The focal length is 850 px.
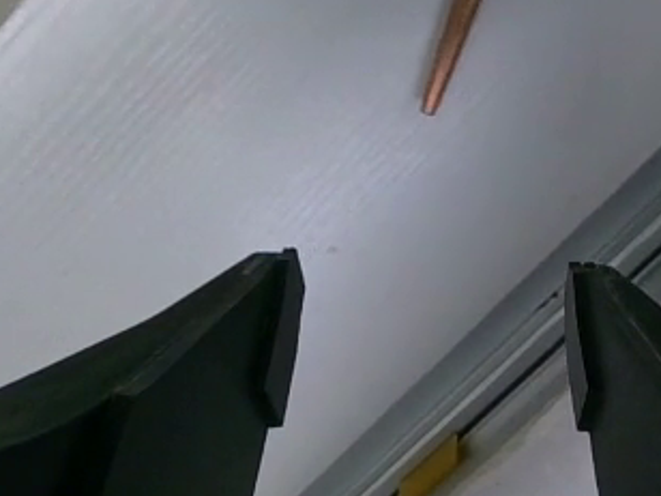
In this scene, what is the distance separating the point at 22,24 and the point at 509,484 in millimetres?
235

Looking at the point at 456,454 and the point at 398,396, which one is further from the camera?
the point at 456,454

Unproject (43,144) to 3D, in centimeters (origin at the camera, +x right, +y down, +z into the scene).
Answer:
(-7.8, -2.9, 24.4)

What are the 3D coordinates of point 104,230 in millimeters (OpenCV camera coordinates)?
(-65, -6, 260)

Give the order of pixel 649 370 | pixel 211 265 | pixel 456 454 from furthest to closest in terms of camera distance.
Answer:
pixel 456 454 > pixel 211 265 > pixel 649 370

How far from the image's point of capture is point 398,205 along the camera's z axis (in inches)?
10.44

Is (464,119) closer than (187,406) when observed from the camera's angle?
No

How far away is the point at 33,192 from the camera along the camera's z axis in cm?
25.2

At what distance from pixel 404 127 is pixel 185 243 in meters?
0.07

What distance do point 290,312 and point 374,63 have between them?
10.3 cm

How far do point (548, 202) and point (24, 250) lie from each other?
160mm

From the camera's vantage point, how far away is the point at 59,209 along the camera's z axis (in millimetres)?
255

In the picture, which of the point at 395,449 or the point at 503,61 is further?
the point at 395,449

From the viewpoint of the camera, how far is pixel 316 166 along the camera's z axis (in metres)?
0.26

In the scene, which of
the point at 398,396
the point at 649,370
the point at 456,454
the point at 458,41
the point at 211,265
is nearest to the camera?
the point at 649,370

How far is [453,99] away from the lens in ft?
0.81

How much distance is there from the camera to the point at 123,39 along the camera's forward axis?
0.23 meters

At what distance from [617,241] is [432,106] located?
89 mm

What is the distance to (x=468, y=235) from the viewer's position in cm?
27.4

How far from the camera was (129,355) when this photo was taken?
0.341 ft

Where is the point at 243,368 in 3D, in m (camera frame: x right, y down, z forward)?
(-0.012, 0.018, 0.130)

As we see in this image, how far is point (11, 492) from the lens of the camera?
0.224 feet

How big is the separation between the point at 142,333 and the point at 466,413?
0.23 m
